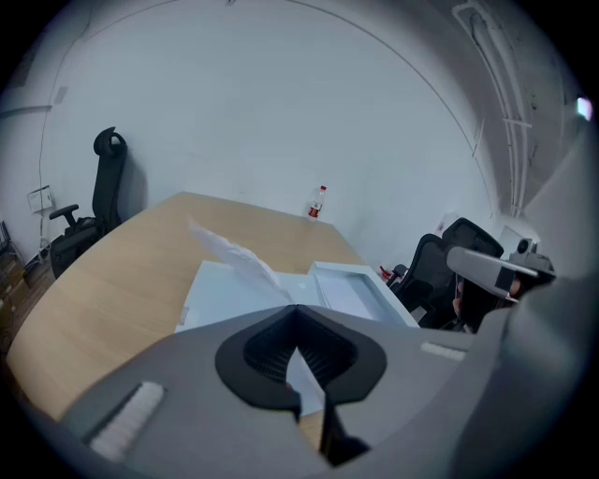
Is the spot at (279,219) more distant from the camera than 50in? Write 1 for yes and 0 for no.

0

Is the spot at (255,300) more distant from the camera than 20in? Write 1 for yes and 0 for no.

0

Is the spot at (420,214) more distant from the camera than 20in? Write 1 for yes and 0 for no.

1

